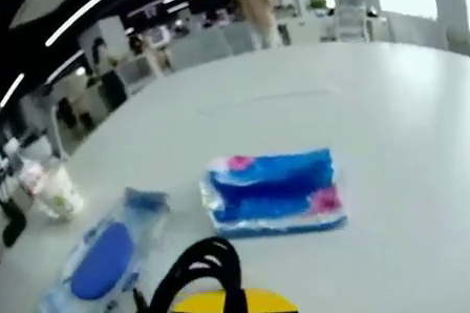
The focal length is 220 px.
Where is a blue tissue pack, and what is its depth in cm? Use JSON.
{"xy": [270, 194], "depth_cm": 21.3}
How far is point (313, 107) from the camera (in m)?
0.335
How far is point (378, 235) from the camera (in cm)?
15.5
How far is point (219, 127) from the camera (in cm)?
37.0
